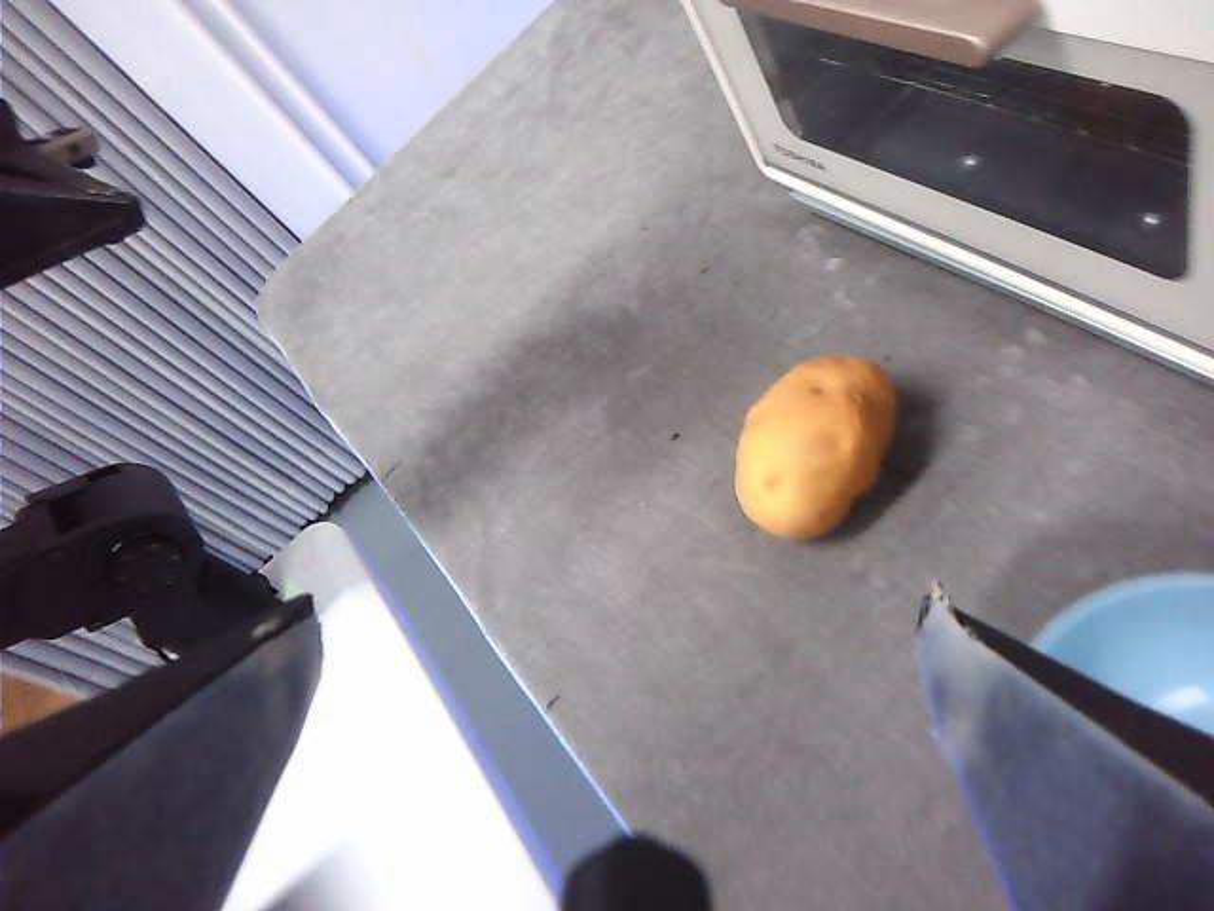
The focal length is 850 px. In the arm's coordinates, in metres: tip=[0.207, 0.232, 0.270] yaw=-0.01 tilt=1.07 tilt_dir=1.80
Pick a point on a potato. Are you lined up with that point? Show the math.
Potato: at (816, 446)
Spot straight below the gripper: (885, 910)
Gap right in the image ≈ 0.011 m, ignoring height (the point only appears left of the landing spot because of the viewpoint)
Gap up in the image ≈ 0.174 m
Image right, in the arm's axes = (cos(yaw), sin(yaw)) = (cos(-0.01), sin(-0.01)) = (1.000, -0.010)
Image up, in the arm's axes = (-sin(yaw), cos(yaw)) = (0.010, 1.000)
Move = gap right × image right + gap up × image up = 0.011 × (1.000, -0.010) + 0.174 × (0.010, 1.000) = (0.013, 0.174) m
Goal = tip + move = (0.207, 0.232) + (0.013, 0.174) = (0.220, 0.406) m
Length of the move = √(0.013² + 0.174²) = 0.174 m
Lined up (within 0.02 m)? 0.174 ≥ 0.02, so no
